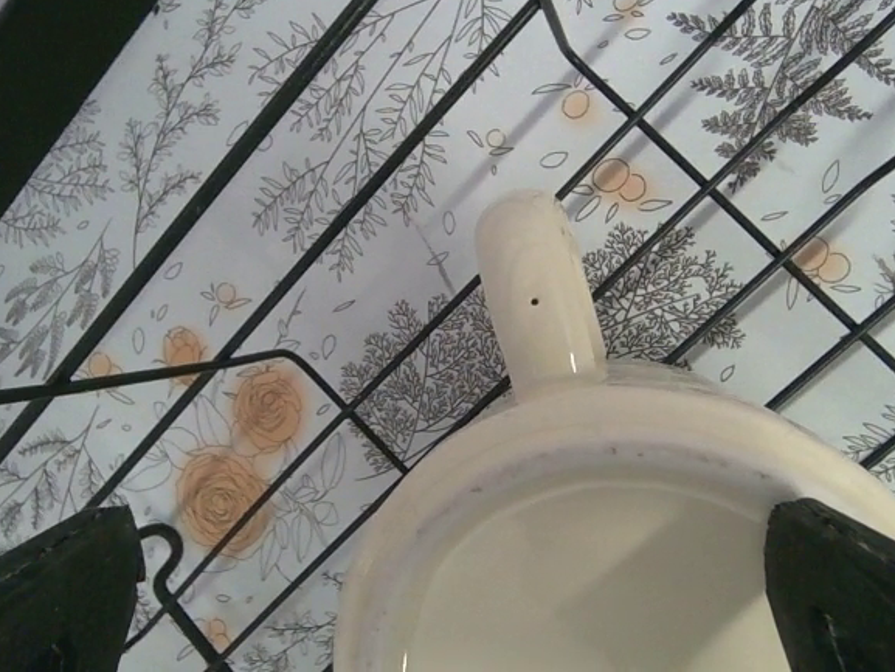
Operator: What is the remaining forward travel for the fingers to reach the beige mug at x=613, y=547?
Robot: Approx. 0.7 centimetres.
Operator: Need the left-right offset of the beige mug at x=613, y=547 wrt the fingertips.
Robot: It comes to 2.6 centimetres to the right.
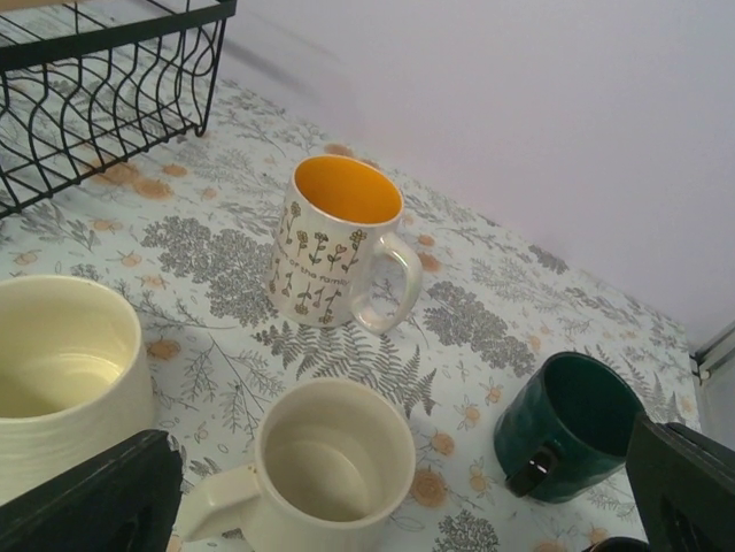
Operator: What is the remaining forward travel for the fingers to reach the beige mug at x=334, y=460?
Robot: Approx. 18.1 centimetres.
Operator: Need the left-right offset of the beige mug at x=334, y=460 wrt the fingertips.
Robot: It comes to 5.5 centimetres to the left.
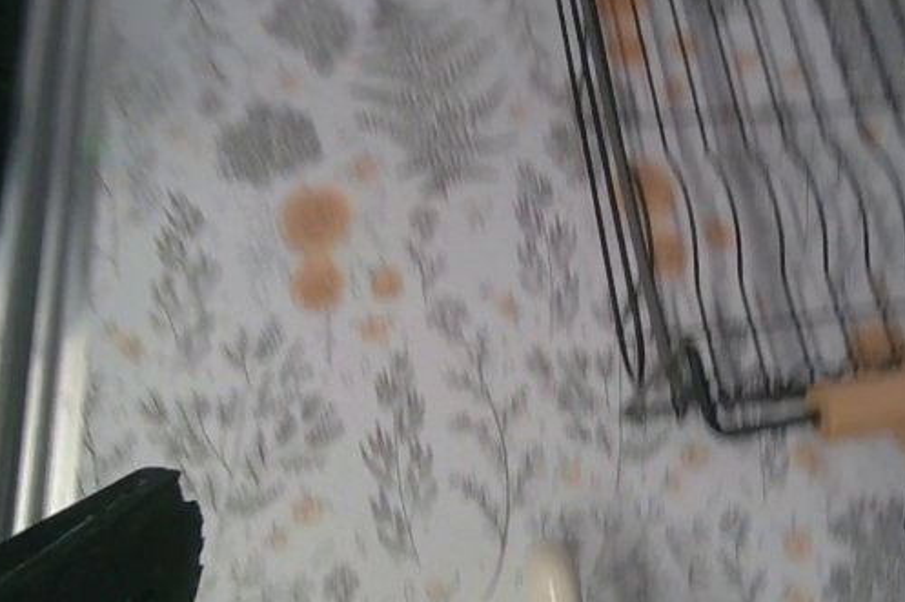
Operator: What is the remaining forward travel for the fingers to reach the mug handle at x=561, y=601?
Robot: Approx. 19.7 centimetres.
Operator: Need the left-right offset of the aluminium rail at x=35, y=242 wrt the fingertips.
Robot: It comes to 30.1 centimetres to the left.
